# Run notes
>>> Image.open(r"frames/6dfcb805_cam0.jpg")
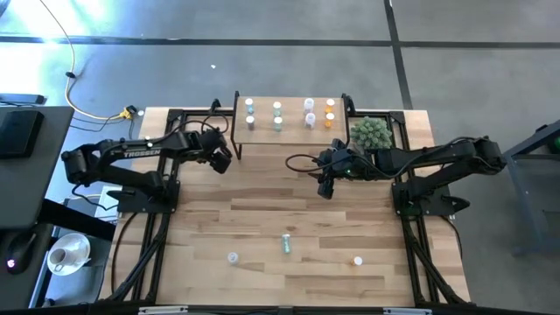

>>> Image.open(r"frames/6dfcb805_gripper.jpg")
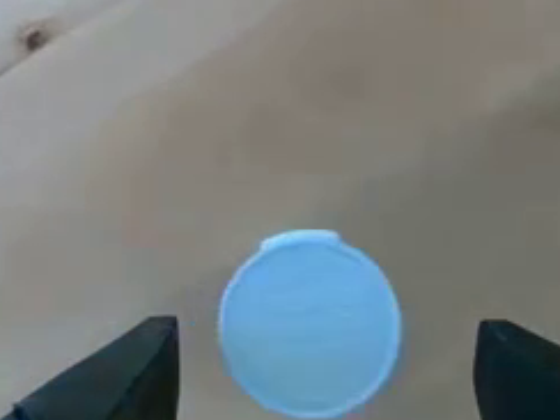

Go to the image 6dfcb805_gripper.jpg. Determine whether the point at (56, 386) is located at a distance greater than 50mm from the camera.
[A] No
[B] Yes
[B] Yes
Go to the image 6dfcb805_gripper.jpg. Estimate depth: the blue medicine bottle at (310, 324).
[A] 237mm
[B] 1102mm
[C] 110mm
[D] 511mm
[C] 110mm
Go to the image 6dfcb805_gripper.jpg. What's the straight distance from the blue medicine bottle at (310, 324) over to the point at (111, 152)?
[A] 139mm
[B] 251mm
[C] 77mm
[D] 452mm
[C] 77mm
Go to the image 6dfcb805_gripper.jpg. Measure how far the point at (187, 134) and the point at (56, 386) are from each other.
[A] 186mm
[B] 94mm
[B] 94mm
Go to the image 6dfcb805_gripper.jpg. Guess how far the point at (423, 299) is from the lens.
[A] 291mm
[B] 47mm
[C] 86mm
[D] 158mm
[D] 158mm
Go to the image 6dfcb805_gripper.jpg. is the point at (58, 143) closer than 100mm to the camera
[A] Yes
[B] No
[B] No
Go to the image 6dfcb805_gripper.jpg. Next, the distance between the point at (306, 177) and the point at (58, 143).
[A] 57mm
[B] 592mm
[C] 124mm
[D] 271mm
[A] 57mm
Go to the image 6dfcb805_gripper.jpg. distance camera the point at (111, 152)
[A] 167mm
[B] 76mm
[A] 167mm
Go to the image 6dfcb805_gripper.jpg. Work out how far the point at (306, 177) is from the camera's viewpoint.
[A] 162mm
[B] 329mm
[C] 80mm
[A] 162mm
